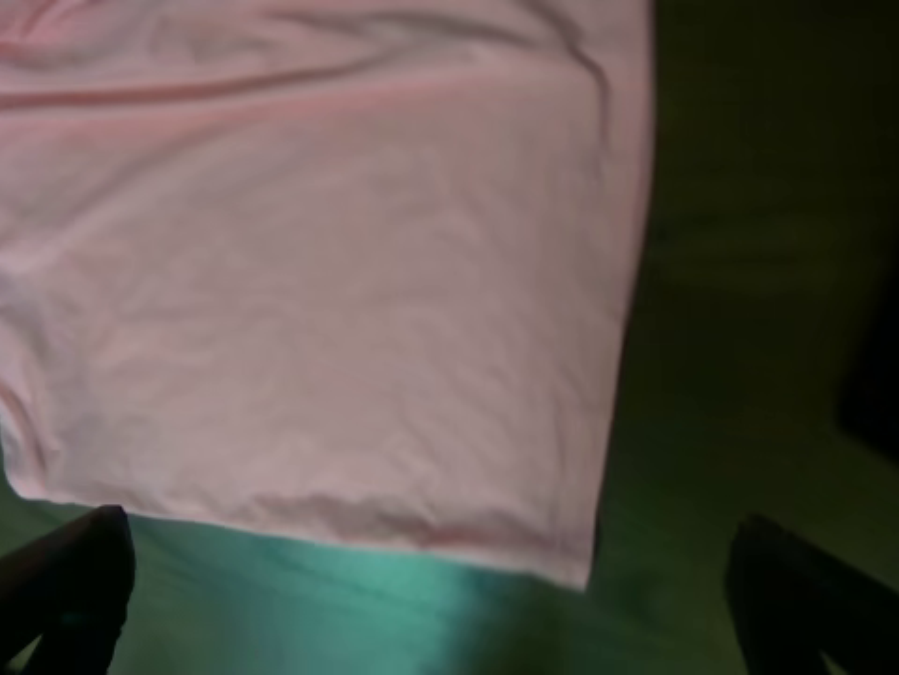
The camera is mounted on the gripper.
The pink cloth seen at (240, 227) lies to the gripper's left.
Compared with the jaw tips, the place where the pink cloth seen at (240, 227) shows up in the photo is higher.
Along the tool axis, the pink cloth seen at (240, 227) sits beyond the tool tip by 28.5 cm.
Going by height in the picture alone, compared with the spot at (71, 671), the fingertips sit higher.
